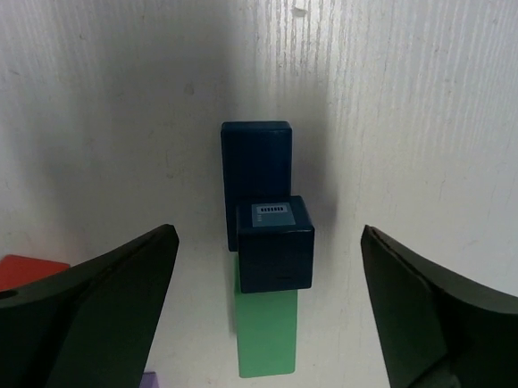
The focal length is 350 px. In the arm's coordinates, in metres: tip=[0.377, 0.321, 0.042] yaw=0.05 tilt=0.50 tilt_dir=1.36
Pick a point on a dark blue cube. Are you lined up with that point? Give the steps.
Dark blue cube: pixel (276, 231)
Where the gripper would land: (268, 233)
Gap right in the image: about 0.001 m
Gap up in the image: about 0.009 m
Image right, in the arm's axes = (cos(yaw), sin(yaw)) = (cos(0.05), sin(0.05)) = (0.999, 0.050)
Image up, in the arm's axes = (-sin(yaw), cos(yaw)) = (-0.050, 0.999)
Move = gap right * image right + gap up * image up = 0.001 * (0.999, 0.050) + 0.009 * (-0.050, 0.999) = (0.001, 0.009) m
Goal = tip + move = (0.377, 0.321) + (0.001, 0.009) = (0.378, 0.330) m
Length of the move = sqrt(0.001^2 + 0.009^2) = 0.009 m
Lined up (within 0.02 m)? 0.009 < 0.02, so yes
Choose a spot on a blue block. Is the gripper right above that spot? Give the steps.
Blue block: pixel (256, 148)
Where the gripper would land: (268, 233)
Gap right in the image: about -0.003 m
Gap up in the image: about 0.033 m
Image right, in the arm's axes = (cos(yaw), sin(yaw)) = (cos(0.05), sin(0.05)) = (0.999, 0.050)
Image up, in the arm's axes = (-sin(yaw), cos(yaw)) = (-0.050, 0.999)
Move = gap right * image right + gap up * image up = -0.003 * (0.999, 0.050) + 0.033 * (-0.050, 0.999) = (-0.005, 0.033) m
Goal = tip + move = (0.377, 0.321) + (-0.005, 0.033) = (0.372, 0.354) m
Length of the move = sqrt((-0.005)^2 + 0.033^2) = 0.033 m
Lined up (within 0.02 m)? 0.033 >= 0.02, so no
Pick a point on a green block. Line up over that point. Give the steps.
Green block: pixel (266, 316)
Where the gripper would land: (268, 233)
Gap right in the image: about -0.001 m
Gap up in the image: about -0.045 m
Image right, in the arm's axes = (cos(yaw), sin(yaw)) = (cos(0.05), sin(0.05)) = (0.999, 0.050)
Image up, in the arm's axes = (-sin(yaw), cos(yaw)) = (-0.050, 0.999)
Move = gap right * image right + gap up * image up = -0.001 * (0.999, 0.050) + (-0.045) * (-0.050, 0.999) = (0.001, -0.045) m
Goal = tip + move = (0.377, 0.321) + (0.001, -0.045) = (0.378, 0.276) m
Length of the move = sqrt(0.001^2 + (-0.045)^2) = 0.045 m
Lined up already (within 0.02 m)? 0.045 >= 0.02, so no
